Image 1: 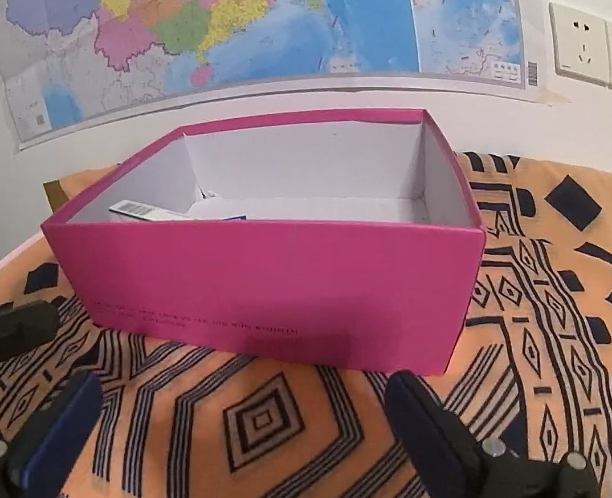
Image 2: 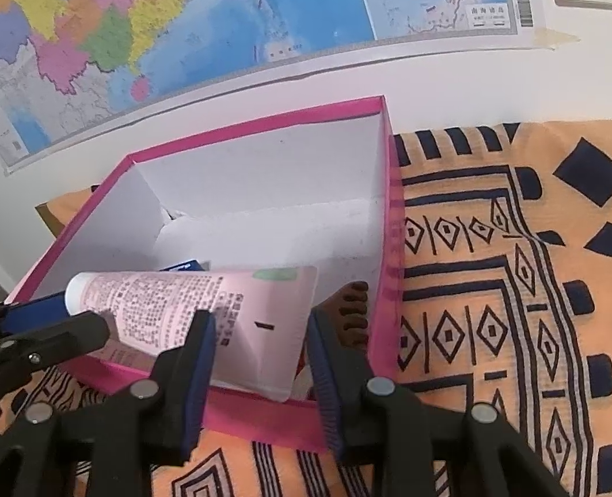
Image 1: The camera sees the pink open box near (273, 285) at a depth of 189 millimetres.
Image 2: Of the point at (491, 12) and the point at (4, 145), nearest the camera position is the point at (491, 12).
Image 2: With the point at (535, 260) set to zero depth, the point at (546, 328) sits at -37 millimetres.
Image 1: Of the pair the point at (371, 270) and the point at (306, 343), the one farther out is the point at (306, 343).
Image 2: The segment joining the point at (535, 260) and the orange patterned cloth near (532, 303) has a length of 39 millimetres.
